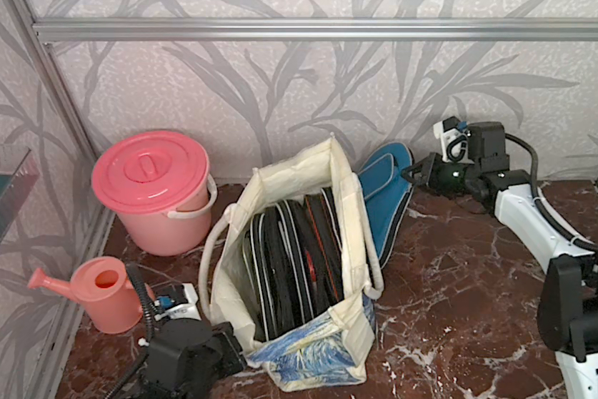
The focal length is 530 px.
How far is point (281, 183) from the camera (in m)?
0.924
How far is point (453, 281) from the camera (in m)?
1.062
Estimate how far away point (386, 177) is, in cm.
103.5
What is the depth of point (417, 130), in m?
1.171
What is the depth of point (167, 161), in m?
1.002
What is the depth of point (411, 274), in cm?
107.2
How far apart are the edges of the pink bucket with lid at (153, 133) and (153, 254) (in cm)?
24.6
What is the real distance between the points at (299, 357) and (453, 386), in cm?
29.0
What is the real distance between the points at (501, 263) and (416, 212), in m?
0.213
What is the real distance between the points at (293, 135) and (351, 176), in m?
0.362
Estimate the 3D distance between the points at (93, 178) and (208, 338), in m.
0.536
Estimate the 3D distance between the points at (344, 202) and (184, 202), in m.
0.307
